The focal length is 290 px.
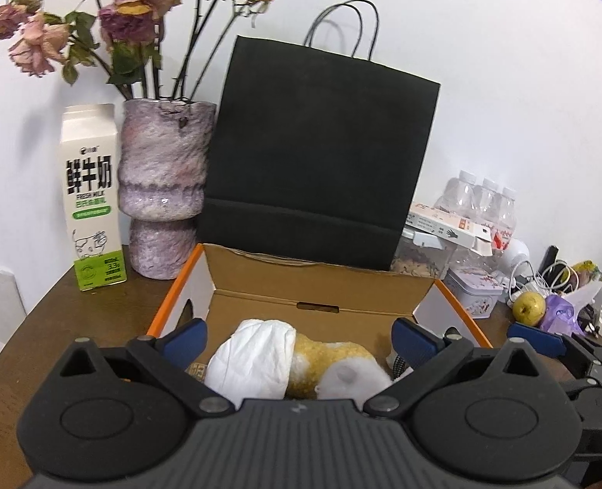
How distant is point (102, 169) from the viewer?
0.875 feet

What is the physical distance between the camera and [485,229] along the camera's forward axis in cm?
37.8

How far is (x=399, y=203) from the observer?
1.133 ft

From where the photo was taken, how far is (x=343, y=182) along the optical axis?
335 millimetres

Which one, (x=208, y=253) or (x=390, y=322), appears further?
(x=390, y=322)

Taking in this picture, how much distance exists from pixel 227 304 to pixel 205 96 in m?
0.305

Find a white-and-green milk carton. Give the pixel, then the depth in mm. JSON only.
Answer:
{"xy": [93, 196], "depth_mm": 271}

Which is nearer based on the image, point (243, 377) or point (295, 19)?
point (243, 377)

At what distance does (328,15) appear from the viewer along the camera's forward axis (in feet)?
1.099

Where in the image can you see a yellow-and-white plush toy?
[330, 359]

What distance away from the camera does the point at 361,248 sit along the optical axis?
0.369m

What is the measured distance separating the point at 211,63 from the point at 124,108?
15.4 centimetres

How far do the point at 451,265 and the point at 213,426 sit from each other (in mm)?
505

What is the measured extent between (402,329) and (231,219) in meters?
0.263

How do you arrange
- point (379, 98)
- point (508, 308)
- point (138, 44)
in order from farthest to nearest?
point (508, 308)
point (379, 98)
point (138, 44)

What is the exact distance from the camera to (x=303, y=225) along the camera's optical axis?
35.2 cm

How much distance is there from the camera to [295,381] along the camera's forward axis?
21.3 centimetres

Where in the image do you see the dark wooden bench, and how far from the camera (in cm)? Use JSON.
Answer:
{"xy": [68, 320], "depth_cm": 24.9}

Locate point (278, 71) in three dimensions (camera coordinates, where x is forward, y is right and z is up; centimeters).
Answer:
(28.2, -2.5, 19.4)

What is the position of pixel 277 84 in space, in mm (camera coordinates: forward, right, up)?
(287, -26, 179)

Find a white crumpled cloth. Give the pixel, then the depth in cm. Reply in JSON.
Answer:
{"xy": [250, 363], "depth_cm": 21.4}
